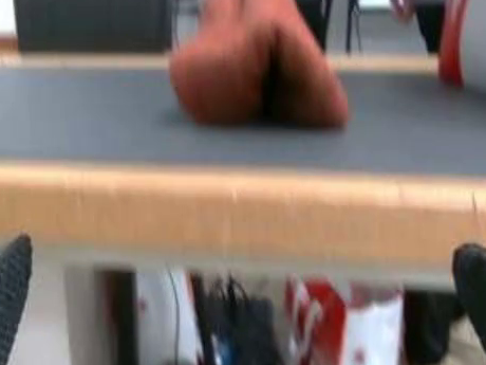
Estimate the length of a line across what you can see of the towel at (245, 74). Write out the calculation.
Actual span ≈ 9.4 cm
Opposite edges: (183, 109), (314, 37)
Span in pixels = √((314 - 183)² + (109 - 37)²) = 149 px
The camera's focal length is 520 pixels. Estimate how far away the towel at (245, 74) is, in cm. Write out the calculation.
Distance = focal length × actual span / span in pixels = 520 × 9.4 / 149 = 32.8 cm
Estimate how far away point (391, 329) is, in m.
1.285
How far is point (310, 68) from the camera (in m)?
0.331
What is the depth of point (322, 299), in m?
1.327
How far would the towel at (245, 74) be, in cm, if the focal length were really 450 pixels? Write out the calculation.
Distance = focal length × actual span / span in pixels = 450 × 9.4 / 149 = 28.4 cm
